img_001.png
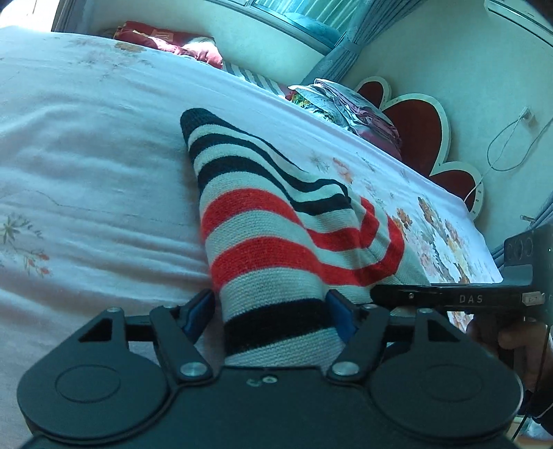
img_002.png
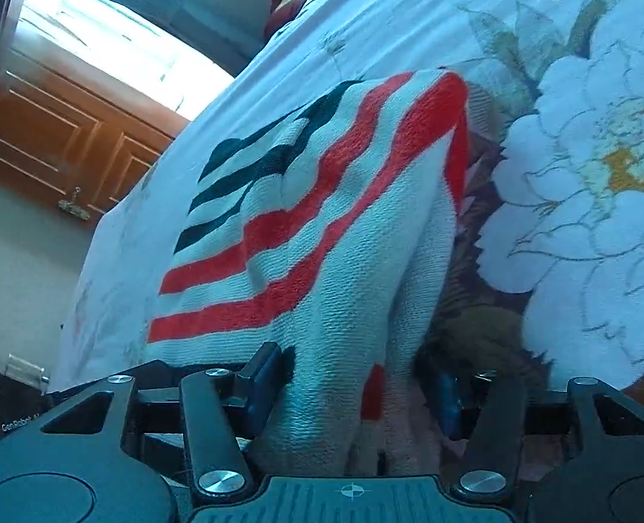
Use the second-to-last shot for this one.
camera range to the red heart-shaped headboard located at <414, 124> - 145.0 centimeters.
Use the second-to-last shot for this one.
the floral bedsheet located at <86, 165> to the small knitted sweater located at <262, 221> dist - 14.5 centimeters.
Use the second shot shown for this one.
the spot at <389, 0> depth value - 29.5 centimeters.
